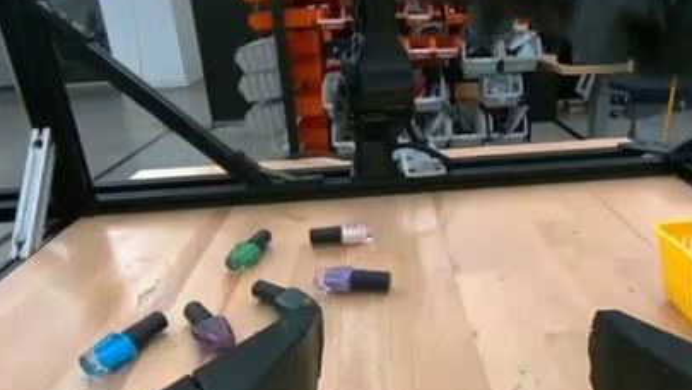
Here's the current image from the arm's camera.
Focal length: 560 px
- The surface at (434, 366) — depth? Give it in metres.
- 0.345 metres
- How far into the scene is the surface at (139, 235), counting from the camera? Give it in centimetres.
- 60.6 centimetres
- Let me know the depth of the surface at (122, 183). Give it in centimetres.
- 72.8 centimetres
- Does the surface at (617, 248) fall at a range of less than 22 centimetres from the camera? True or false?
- False
